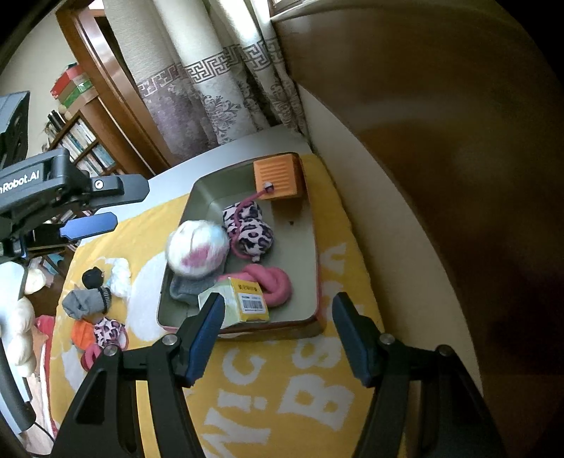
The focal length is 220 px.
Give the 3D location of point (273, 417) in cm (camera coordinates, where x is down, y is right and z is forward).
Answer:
(17.4, -0.4, 16.0)

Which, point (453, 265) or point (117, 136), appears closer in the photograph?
point (453, 265)

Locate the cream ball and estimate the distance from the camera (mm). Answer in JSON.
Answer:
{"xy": [197, 248], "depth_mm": 201}

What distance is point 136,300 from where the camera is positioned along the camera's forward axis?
11.57 inches

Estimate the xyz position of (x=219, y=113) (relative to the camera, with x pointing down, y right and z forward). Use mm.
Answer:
(-285, -132, 412)

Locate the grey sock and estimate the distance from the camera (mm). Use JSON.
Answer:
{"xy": [190, 289], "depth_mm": 224}

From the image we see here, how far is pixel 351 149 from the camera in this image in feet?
0.582

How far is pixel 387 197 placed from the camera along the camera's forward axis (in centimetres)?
13.3

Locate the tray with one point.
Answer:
[310, 254]

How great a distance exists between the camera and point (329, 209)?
288mm

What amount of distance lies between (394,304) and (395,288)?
2.0cm

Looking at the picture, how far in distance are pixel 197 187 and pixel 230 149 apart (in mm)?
205

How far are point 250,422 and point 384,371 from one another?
0.608 feet

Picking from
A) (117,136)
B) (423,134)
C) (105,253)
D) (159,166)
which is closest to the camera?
(423,134)

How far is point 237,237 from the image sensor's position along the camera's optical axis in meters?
0.255

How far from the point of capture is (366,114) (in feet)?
0.359

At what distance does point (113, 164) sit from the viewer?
112.9 cm

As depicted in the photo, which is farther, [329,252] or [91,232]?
[329,252]

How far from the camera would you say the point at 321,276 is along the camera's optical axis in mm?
236

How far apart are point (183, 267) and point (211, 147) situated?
0.460 metres
